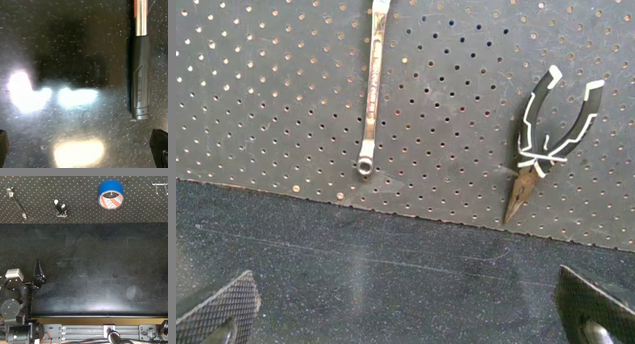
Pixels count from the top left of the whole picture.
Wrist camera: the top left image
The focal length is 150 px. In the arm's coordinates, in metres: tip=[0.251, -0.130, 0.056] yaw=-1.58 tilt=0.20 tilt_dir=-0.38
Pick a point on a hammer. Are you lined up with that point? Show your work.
Hammer: at (139, 70)
Going straight down, the gripper lands at: (76, 101)
Gap right in the image ~ 0.054 m
Gap up in the image ~ 0.032 m
Image right, in the arm's axes = (cos(yaw), sin(yaw)) = (cos(-1.58), sin(-1.58)) = (-0.009, -1.000)
Image up, in the arm's axes = (-sin(yaw), cos(yaw)) = (1.000, -0.009)
Move = gap right * image right + gap up * image up = 0.054 * (-0.009, -1.000) + 0.032 * (1.000, -0.009) = (0.032, -0.054) m
Target = tip + move = (0.251, -0.130) + (0.032, -0.054) = (0.283, -0.184) m
Length of the move = sqrt(0.032**2 + (-0.054)**2) = 0.063 m
Lined up (within 0.02 m)? 0.063 >= 0.02, so no
